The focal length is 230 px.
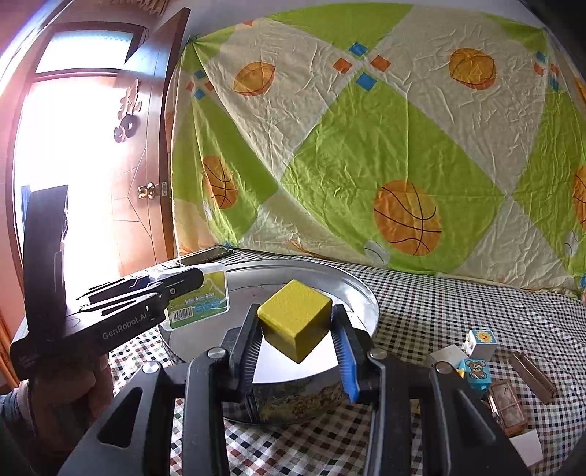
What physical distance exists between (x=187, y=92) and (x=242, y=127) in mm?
322

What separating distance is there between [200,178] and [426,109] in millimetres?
662

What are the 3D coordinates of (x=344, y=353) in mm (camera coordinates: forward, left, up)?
(82, -19, -40)

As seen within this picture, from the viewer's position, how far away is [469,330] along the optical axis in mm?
257

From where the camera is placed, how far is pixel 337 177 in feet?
1.549

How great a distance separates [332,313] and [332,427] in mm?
133

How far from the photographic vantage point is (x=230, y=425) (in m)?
0.152

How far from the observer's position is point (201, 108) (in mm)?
573

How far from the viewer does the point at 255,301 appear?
371 mm

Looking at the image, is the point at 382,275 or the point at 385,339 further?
the point at 382,275

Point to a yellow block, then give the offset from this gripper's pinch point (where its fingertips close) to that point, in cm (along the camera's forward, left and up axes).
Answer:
(295, 319), offset (-3.2, 0.1, 0.7)

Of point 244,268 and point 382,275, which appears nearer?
point 244,268

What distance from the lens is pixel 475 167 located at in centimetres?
32.7

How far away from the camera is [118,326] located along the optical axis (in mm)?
87

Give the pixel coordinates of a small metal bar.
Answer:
(533, 377)

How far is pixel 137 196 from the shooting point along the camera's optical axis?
2.645ft

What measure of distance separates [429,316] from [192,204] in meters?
0.754

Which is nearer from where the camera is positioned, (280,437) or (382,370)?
(382,370)

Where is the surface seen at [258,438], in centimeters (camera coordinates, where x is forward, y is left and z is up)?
(14.1, 3.2, -15.9)
